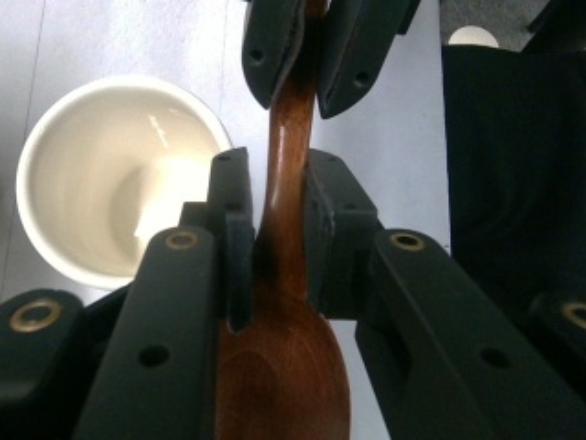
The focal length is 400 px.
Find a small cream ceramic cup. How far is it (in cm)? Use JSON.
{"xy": [105, 173], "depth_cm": 14.9}
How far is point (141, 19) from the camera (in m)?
0.197
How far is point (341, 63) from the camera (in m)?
0.086
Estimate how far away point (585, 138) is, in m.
0.261
